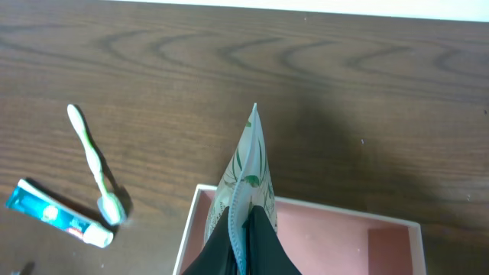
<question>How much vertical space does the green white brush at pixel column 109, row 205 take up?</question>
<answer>2.3 cm.</answer>
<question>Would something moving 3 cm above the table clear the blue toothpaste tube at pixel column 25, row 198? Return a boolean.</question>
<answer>True</answer>
